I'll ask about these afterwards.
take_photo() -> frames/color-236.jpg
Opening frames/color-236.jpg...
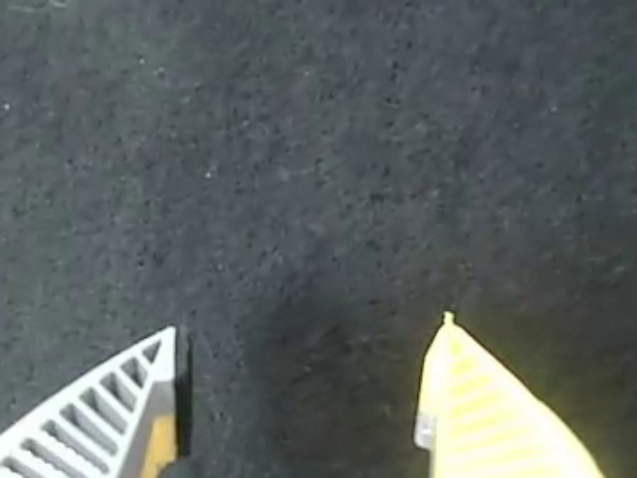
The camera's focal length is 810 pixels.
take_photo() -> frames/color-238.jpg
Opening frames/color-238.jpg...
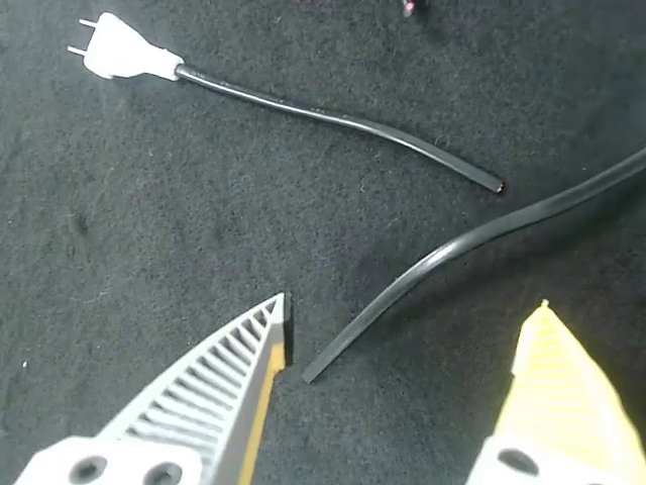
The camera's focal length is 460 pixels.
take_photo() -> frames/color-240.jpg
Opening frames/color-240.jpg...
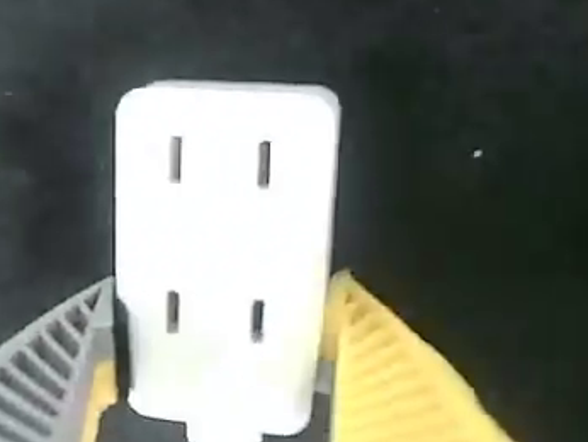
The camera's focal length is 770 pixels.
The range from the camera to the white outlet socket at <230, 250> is 10.7 cm.
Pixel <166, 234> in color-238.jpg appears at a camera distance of 17.7 cm.
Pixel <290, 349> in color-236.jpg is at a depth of 14.0 cm.
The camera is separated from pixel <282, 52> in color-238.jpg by 17.2 cm.
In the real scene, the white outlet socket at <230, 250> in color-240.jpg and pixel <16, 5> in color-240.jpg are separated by 5.8 cm, point to point.
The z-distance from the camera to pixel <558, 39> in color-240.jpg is 11.4 cm.
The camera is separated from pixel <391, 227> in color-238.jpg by 15.1 cm.
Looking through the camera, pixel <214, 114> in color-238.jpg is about 17.8 cm away.
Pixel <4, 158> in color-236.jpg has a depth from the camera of 14.8 cm.
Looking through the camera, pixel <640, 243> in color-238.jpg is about 12.9 cm away.
